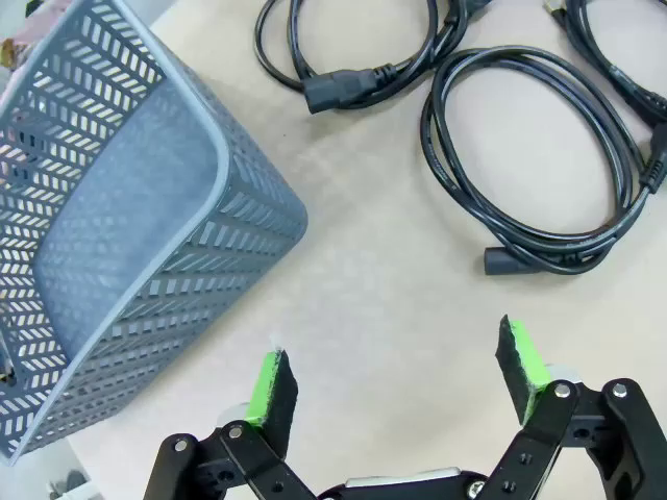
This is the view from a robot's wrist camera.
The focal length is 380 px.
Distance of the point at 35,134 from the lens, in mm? roughly 236 millimetres
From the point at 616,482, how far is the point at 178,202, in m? roughly 0.307 metres
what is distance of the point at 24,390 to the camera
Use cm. roughly 23.8 centimetres
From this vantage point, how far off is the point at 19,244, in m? roughly 0.304 metres
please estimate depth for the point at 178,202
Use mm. roughly 279 millimetres
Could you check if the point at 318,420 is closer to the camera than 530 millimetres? yes
